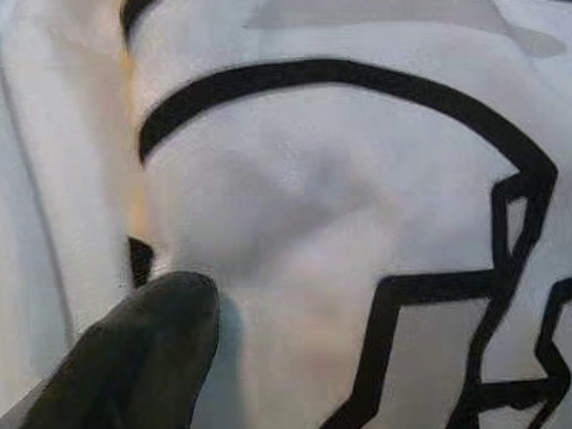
Find the depth of point (536, 346). (Unit: cm)
11.5 centimeters
Point (462, 255) — depth, in cm?
10.8 centimeters
From the camera, how far is point (495, 219), in cm?
10.9 centimeters
Estimate, in the real 3D scene, the distance from point (115, 179) to point (232, 109). (Unit: cm)
3.3 centimeters
Given 16 centimeters, is point (132, 198) nearer the camera than that? Write 1 for yes and 0 for no.
1
